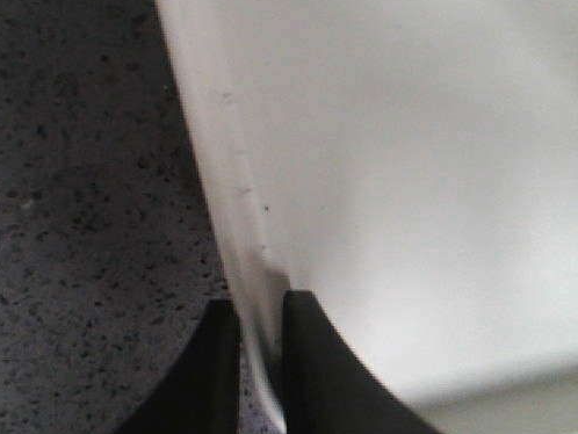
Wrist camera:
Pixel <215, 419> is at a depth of 3 inches.
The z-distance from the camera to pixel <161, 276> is 6 inches.
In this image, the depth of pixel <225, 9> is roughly 6 inches.
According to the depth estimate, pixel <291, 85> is 6 inches from the camera.
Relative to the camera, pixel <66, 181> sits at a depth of 6 inches.
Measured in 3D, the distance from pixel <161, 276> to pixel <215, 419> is 4 inches.
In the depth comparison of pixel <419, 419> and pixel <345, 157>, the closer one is pixel <419, 419>.
